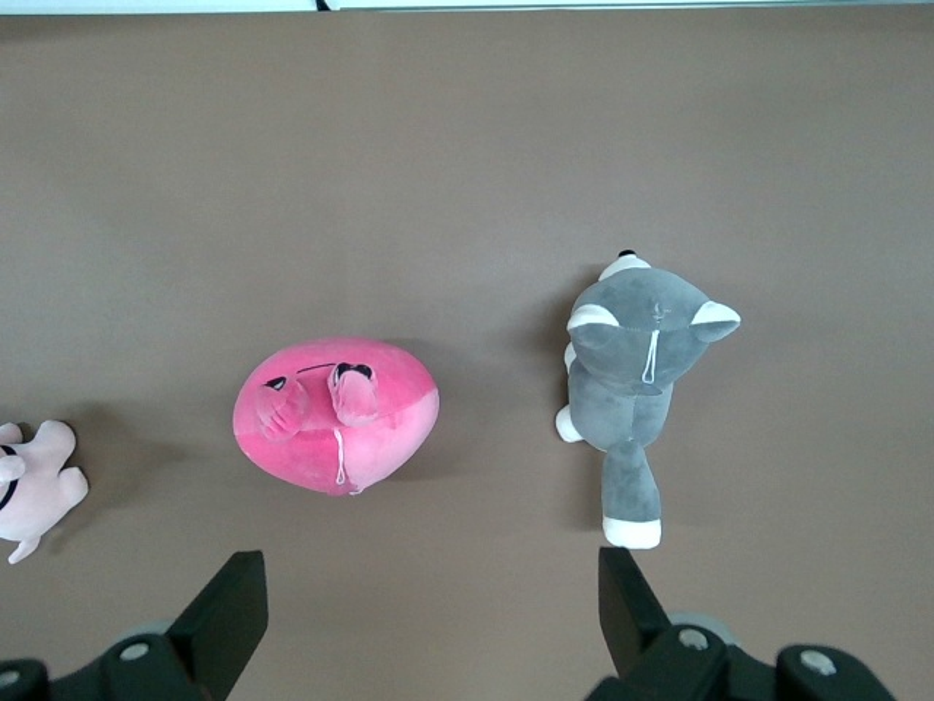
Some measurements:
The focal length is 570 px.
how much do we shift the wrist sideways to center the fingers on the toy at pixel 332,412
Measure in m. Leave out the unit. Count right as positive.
-0.10
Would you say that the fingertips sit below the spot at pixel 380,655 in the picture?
no
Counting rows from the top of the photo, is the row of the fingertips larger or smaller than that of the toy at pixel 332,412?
larger
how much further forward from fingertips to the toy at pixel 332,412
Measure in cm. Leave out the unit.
30
